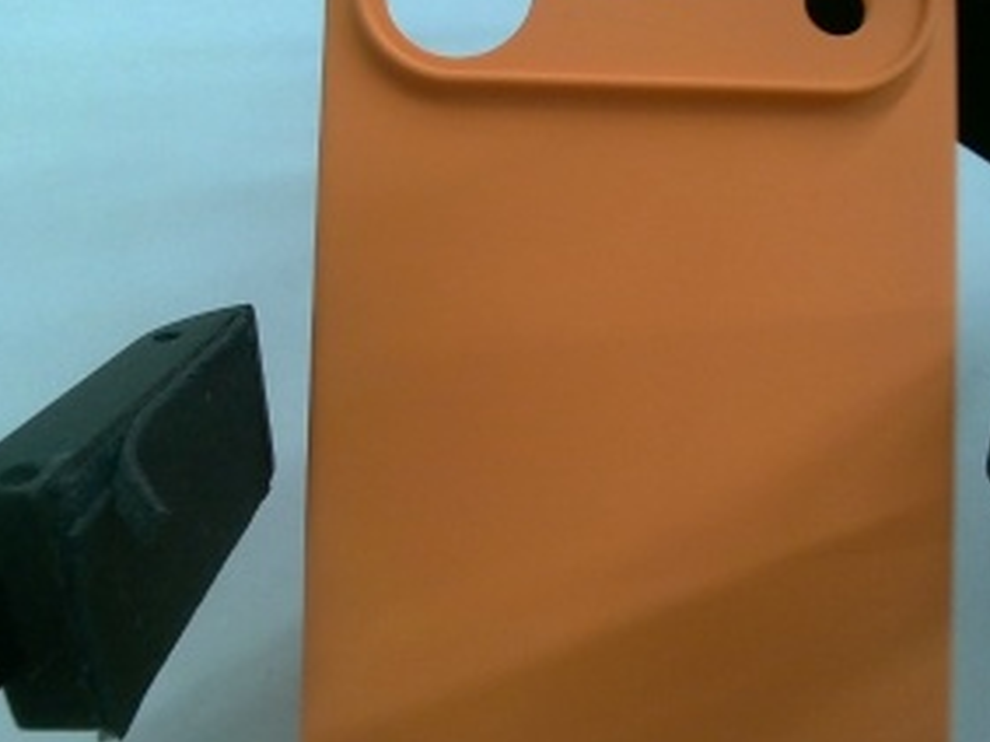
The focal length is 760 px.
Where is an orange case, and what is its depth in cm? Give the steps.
Position in the image: (627, 484)
Edges: (316, 325), (953, 325)
Size in the image = 953 - 316 = 637 px
Actual size: about 6.3 cm
Distance from the camera = focal length * actual size / size in the image = 760 * 6.3 / 637 = 7.5 cm
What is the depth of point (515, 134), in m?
0.074
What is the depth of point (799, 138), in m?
0.075
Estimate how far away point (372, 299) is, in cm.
7.3
